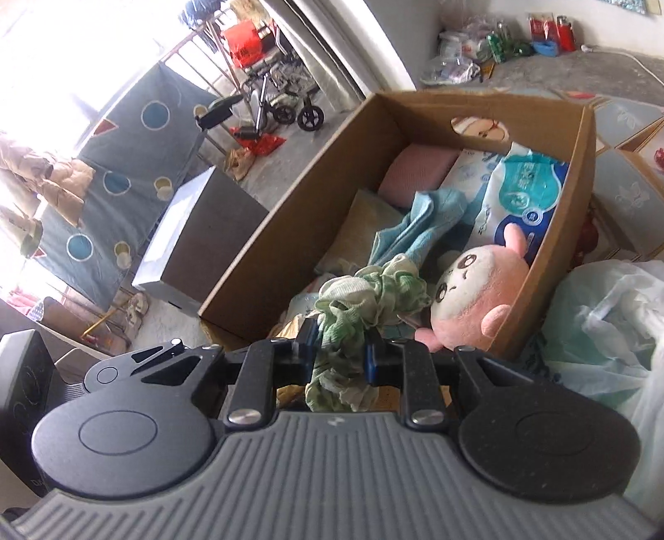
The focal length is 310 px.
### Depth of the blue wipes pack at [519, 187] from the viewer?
27.6 centimeters

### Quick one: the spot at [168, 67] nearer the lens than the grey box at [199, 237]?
Nope

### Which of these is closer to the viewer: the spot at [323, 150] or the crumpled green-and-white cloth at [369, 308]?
The crumpled green-and-white cloth at [369, 308]

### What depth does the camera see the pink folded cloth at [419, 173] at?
39.2 centimeters

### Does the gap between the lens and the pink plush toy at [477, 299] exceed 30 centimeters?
Nope

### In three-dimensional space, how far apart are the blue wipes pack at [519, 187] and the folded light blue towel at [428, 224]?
11.0 centimeters

